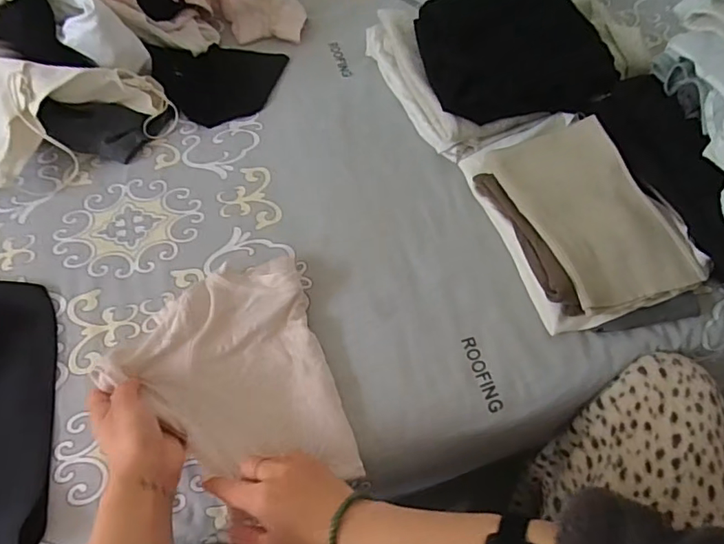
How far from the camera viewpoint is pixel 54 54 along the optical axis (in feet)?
2.282

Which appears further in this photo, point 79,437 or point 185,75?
point 185,75

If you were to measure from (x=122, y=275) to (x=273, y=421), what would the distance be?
27.2cm

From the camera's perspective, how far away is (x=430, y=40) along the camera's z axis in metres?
0.710

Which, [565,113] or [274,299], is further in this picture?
[565,113]

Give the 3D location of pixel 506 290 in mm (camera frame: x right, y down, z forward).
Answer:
(173, 22, 599)

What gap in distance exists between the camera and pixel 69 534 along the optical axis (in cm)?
49.6

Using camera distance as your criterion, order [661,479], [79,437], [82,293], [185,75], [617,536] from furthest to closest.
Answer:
[185,75]
[82,293]
[79,437]
[661,479]
[617,536]

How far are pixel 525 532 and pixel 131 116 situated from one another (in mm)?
700

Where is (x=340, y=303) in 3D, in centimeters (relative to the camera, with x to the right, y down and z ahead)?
(-2.4, 3.7, 60.6)

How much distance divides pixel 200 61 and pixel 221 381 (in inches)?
20.25

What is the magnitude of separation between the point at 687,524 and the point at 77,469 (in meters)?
0.592

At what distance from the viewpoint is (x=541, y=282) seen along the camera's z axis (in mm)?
555

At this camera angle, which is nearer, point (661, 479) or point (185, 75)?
point (661, 479)

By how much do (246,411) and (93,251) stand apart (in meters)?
0.299

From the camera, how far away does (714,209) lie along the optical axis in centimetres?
53.8

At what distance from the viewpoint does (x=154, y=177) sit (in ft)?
2.356

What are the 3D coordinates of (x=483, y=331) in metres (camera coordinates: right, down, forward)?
(0.139, 0.068, 0.574)

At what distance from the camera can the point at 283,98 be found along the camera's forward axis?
2.562ft

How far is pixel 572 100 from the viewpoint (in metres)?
0.690

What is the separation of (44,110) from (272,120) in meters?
0.283

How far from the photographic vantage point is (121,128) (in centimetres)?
72.4

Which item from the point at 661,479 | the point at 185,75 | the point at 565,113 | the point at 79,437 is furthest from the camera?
the point at 185,75
